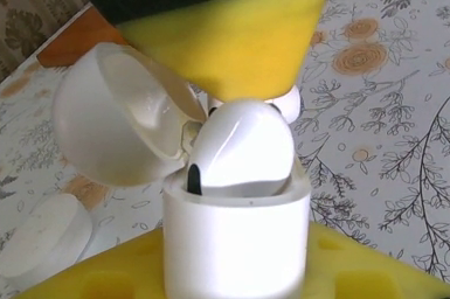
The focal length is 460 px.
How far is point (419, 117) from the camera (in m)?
0.27
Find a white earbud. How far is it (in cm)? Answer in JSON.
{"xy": [247, 145], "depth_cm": 6.3}
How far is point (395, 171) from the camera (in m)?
0.24
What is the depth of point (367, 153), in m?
0.26
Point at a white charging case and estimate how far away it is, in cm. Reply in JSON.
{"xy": [237, 254], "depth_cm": 5.7}
